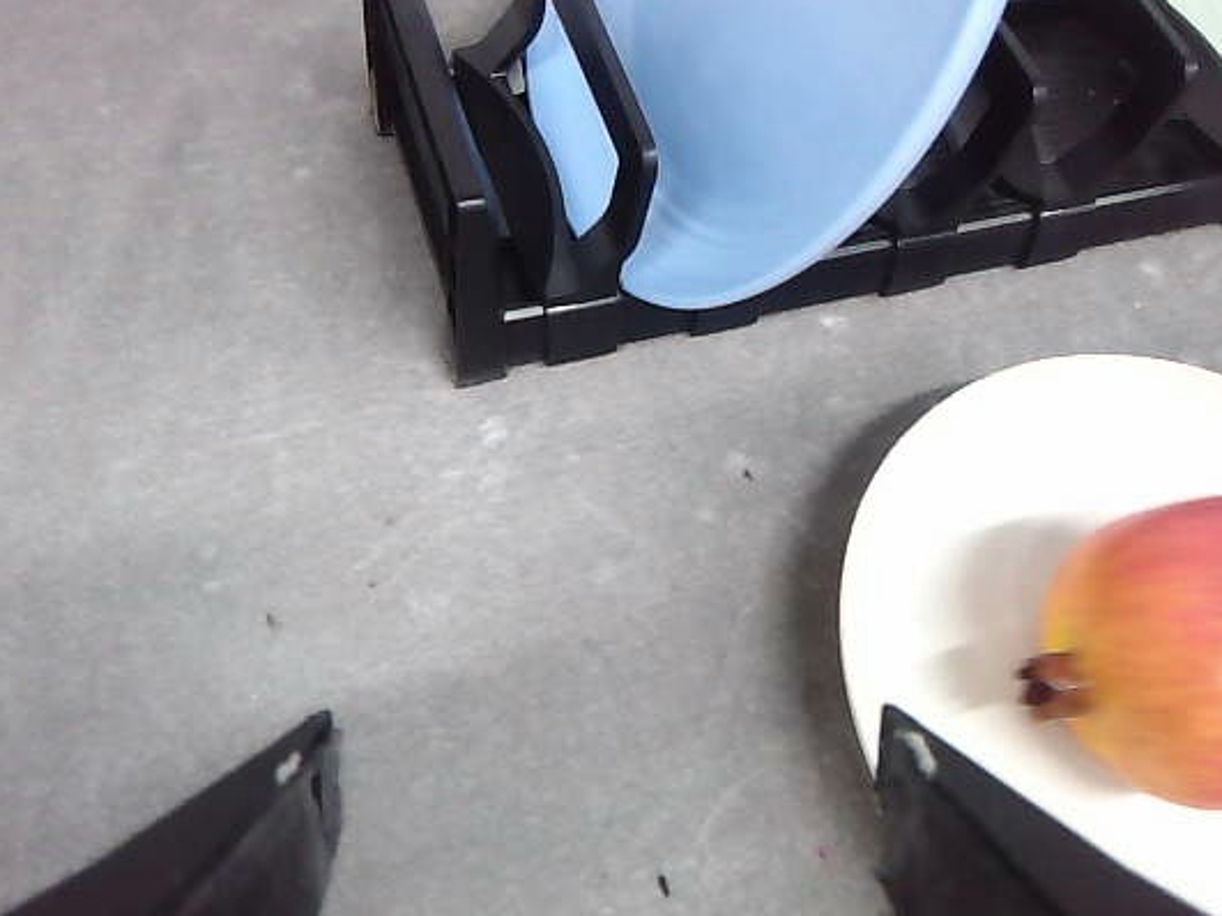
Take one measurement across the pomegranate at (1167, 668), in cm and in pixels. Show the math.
Actual size ≈ 7.2 cm
Opposite edges: (1167, 507), (1167, 797)
Size in the image = 797 − 507 = 290 px
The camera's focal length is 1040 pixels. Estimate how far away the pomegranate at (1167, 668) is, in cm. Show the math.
Distance = focal length × actual size ÷ size in the image = 1040 × 7.2 ÷ 290 = 25.8 cm
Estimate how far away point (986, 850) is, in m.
0.094
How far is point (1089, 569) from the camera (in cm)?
27.4
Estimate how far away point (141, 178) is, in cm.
35.4
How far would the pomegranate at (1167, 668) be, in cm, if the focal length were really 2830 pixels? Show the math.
Distance = focal length × actual size ÷ size in the image = 2830 × 7.2 ÷ 290 = 70.3 cm
